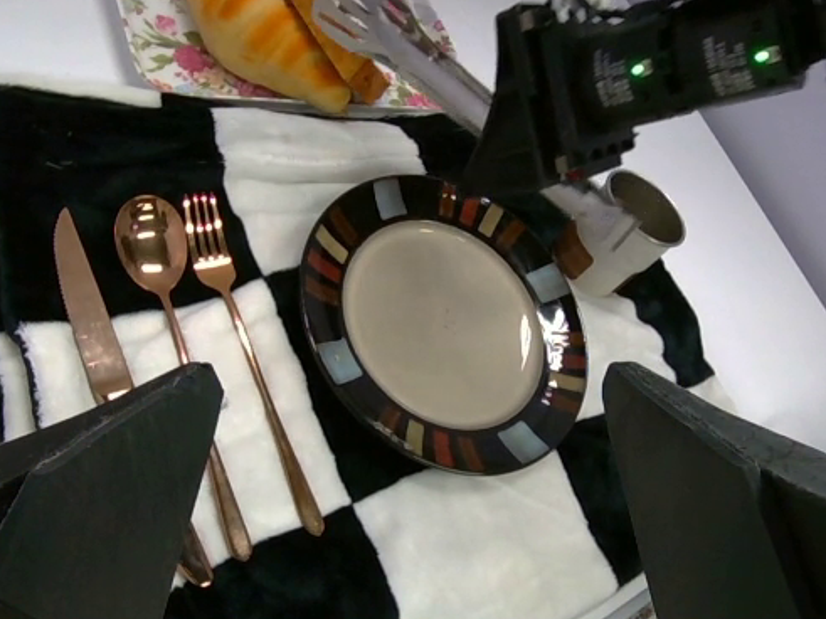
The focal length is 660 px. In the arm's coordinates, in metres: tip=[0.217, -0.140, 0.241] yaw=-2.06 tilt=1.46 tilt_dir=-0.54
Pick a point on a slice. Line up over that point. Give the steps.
Slice: at (251, 29)
Spot straight below the gripper: (205, 557)
Offset right in the picture ≈ -0.038 m (as if seen from straight overhead; perspective puts the point's pixel right of the landing spot)
Offset up in the picture ≈ 0.342 m
Picture right, in the arm's axes = (cos(yaw), sin(yaw)) = (cos(-2.06), sin(-2.06)) = (-0.470, -0.883)
Picture up, in the arm's axes = (-sin(yaw), cos(yaw)) = (0.883, -0.470)
Move = offset right × picture right + offset up × picture up = -0.038 × (-0.470, -0.883) + 0.342 × (0.883, -0.470) = (0.320, -0.127) m
Goal = tip + move = (0.217, -0.140) + (0.320, -0.127) = (0.537, -0.267) m
Distance to move = √(0.320² + (-0.127)²) = 0.344 m
Lined up before moving (within 0.02 m)? 0.344 ≥ 0.02, so no
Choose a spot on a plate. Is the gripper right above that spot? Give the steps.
Plate: at (441, 312)
Spot straight below the gripper: (205, 557)
Offset right in the picture ≈ 0.129 m
Offset up in the picture ≈ 0.175 m
Picture right, in the arm's axes = (cos(yaw), sin(yaw)) = (cos(-2.06), sin(-2.06)) = (-0.470, -0.883)
Picture up, in the arm's axes = (-sin(yaw), cos(yaw)) = (0.883, -0.470)
Move = offset right × picture right + offset up × picture up = 0.129 × (-0.470, -0.883) + 0.175 × (0.883, -0.470) = (0.094, -0.196) m
Goal = tip + move = (0.217, -0.140) + (0.094, -0.196) = (0.311, -0.336) m
Distance to move = √(0.094² + (-0.196)²) = 0.217 m
Lined up (within 0.02 m)? 0.217 ≥ 0.02, so no
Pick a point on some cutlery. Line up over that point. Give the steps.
Cutlery: at (150, 234)
Spot straight below the gripper: (205, 557)
Offset right in the picture ≈ -0.064 m
Offset up in the picture ≈ 0.163 m
Picture right, in the arm's axes = (cos(yaw), sin(yaw)) = (cos(-2.06), sin(-2.06)) = (-0.470, -0.883)
Picture up, in the arm's axes = (-sin(yaw), cos(yaw)) = (0.883, -0.470)
Move = offset right × picture right + offset up × picture up = -0.064 × (-0.470, -0.883) + 0.163 × (0.883, -0.470) = (0.174, -0.020) m
Goal = tip + move = (0.217, -0.140) + (0.174, -0.020) = (0.391, -0.160) m
Distance to move = √(0.174² + (-0.020)²) = 0.175 m
Lined up before moving (within 0.02 m)? 0.175 ≥ 0.02, so no
